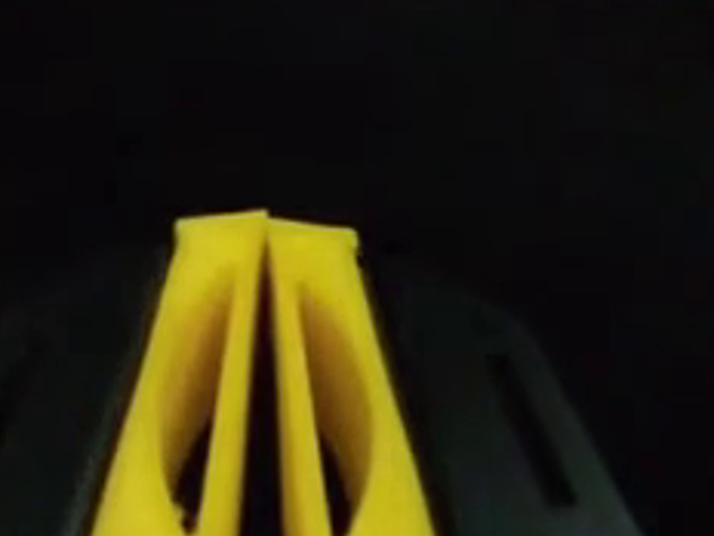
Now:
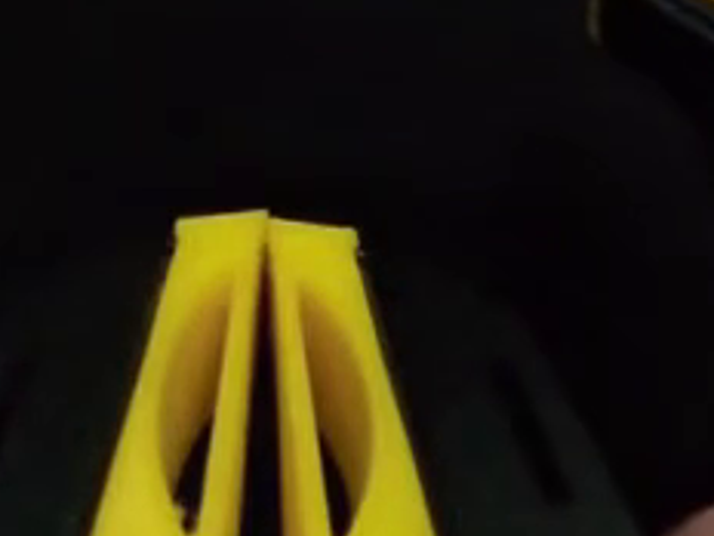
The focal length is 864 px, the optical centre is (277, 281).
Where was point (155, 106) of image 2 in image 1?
[133, 130]
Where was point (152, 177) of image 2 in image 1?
[124, 193]
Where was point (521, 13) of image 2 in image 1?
[507, 95]
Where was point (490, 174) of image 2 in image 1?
[458, 245]
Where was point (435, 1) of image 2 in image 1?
[423, 71]
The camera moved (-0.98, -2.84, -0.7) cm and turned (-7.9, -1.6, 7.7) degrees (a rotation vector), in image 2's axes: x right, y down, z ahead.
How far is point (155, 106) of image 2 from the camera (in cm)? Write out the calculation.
In image 1: (133, 130)
Lens distortion: small
Corrected for the turn = (133, 130) rotated by (7.9, 1.6, -7.7) degrees = (126, 25)
Parallax in y = 25 − 106 = -81 px
Pixels from centre = 25 − 281 = -256 px
Depth = (focal length × move down − pixels from centre × move ahead) / parallax = (864 × (-2.84) − (-256) × (-0.7)) / (-81) = (-2453.76 − 179.2) / (-81) = -2632.96 / (-81) = 32.5 cm
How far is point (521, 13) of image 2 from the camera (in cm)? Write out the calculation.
In image 1: (507, 95)
Lens distortion: too large to triangulate
Depth by eye ≈ 34.7 cm
